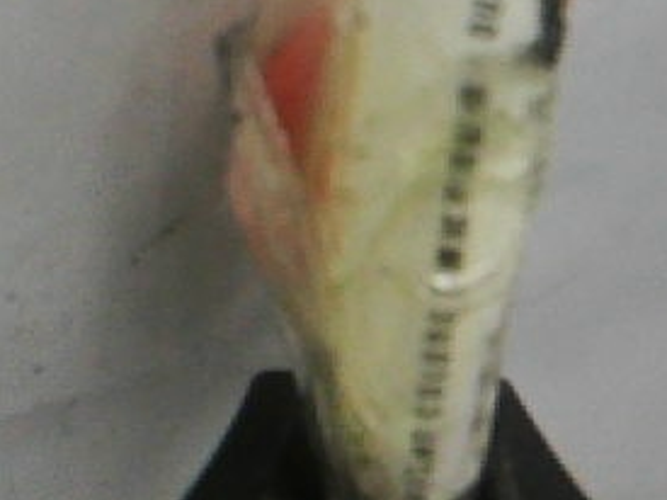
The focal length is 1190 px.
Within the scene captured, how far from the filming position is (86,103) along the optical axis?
9.9cm

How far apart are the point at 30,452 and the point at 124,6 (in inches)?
2.14

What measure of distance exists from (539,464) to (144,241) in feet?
0.136

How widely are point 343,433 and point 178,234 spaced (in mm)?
32

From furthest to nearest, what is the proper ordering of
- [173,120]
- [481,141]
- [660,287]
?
[660,287], [173,120], [481,141]

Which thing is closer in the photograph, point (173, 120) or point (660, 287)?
point (173, 120)

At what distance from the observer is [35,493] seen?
13.4 centimetres

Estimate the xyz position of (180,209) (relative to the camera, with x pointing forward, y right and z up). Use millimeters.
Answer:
(112, -14, 4)

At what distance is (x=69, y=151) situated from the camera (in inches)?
4.01

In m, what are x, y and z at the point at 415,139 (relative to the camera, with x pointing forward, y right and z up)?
(0.076, 0.005, 0.007)

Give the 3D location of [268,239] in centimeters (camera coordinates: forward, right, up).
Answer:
(9.2, -0.5, 0.1)

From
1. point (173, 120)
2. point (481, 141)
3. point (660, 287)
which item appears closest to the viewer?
point (481, 141)

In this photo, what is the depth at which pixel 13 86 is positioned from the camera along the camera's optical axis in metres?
0.095

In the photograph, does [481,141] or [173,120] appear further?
[173,120]

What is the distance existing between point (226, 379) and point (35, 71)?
4.8 cm

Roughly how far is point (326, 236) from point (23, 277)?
0.039 metres

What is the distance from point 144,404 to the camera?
130mm

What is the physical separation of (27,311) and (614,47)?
0.063 meters

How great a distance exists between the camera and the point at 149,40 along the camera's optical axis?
0.097 meters

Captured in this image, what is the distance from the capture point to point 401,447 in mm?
88

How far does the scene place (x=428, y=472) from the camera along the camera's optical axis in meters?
0.090

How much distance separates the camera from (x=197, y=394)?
0.132 m
